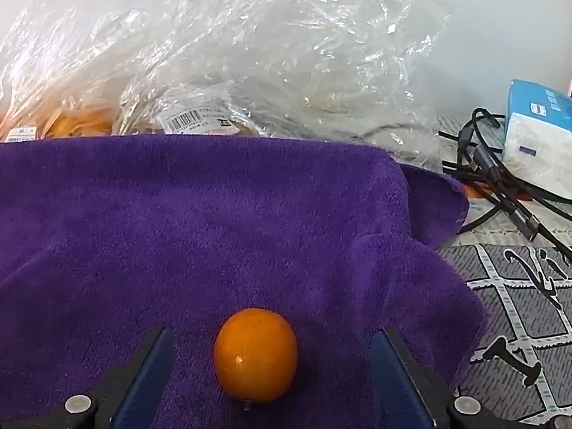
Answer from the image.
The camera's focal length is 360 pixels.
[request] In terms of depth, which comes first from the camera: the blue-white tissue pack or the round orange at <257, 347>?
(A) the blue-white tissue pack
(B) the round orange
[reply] (B) the round orange
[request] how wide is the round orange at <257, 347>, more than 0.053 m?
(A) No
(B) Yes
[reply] (A) No
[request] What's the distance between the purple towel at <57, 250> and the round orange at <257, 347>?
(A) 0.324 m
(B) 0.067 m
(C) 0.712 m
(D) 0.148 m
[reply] (D) 0.148 m
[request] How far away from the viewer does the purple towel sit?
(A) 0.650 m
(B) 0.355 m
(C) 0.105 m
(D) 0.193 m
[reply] (D) 0.193 m
